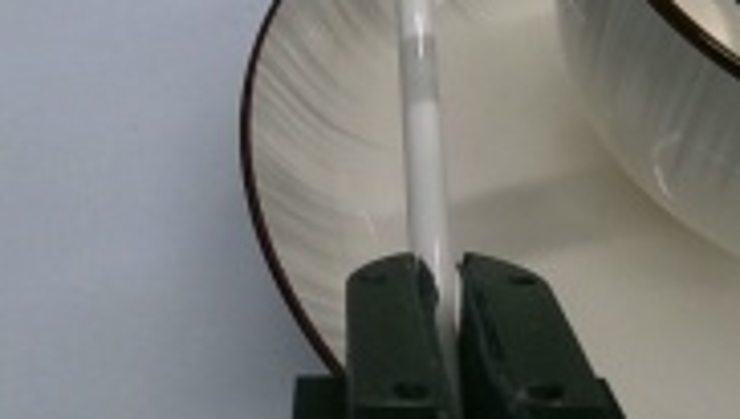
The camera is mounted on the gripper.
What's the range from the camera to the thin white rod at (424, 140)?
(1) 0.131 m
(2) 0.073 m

1

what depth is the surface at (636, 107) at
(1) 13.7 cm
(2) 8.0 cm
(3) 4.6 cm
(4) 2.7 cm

1

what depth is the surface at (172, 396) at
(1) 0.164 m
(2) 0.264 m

1

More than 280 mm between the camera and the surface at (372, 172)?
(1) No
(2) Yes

1

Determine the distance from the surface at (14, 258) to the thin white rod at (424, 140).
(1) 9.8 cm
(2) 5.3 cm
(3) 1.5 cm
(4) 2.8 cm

1

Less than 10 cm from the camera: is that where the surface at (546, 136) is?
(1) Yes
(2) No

2

